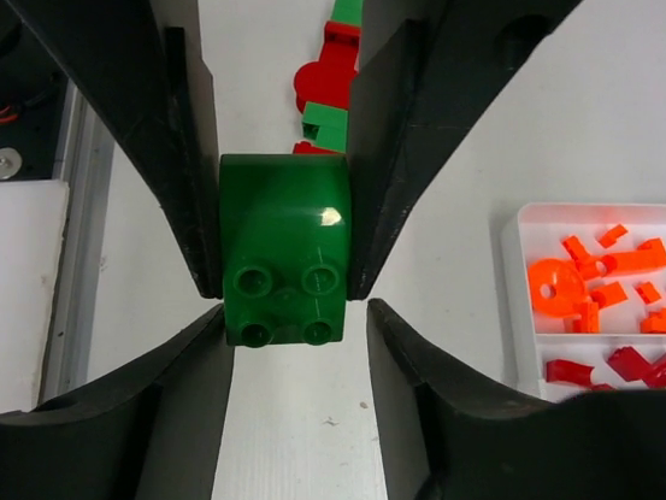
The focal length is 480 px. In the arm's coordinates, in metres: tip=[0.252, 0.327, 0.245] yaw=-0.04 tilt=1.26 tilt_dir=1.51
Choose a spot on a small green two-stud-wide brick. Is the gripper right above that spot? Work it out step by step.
Small green two-stud-wide brick: at (284, 204)
Where the gripper would land: (301, 310)
Offset right in the picture ≈ -0.005 m
Offset up in the picture ≈ 0.015 m
Picture right, in the arm's axes = (cos(yaw), sin(yaw)) = (cos(-0.04), sin(-0.04)) = (0.999, -0.040)
Picture up, in the arm's axes = (-sin(yaw), cos(yaw)) = (0.040, 0.999)
Move = offset right × picture right + offset up × picture up = -0.005 × (0.999, -0.040) + 0.015 × (0.040, 0.999) = (-0.004, 0.015) m
New position = tip + move = (0.252, 0.327) + (-0.004, 0.015) = (0.248, 0.342) m
Distance to move = √((-0.004)² + 0.015²) = 0.016 m
Lined up (within 0.02 m)? 0.016 < 0.02, so yes
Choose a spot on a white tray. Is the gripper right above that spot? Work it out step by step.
White tray: at (534, 236)
Where the gripper would land: (301, 310)
Offset right in the picture ≈ 0.197 m
Offset up in the picture ≈ 0.118 m
Picture right, in the arm's axes = (cos(yaw), sin(yaw)) = (cos(-0.04), sin(-0.04)) = (0.999, -0.040)
Picture up, in the arm's axes = (-sin(yaw), cos(yaw)) = (0.040, 0.999)
Move = offset right × picture right + offset up × picture up = 0.197 × (0.999, -0.040) + 0.118 × (0.040, 0.999) = (0.202, 0.110) m
New position = tip + move = (0.252, 0.327) + (0.202, 0.110) = (0.454, 0.437) m
Distance to move = √(0.202² + 0.110²) = 0.230 m
Lined up (within 0.02 m)? 0.230 ≥ 0.02, so no
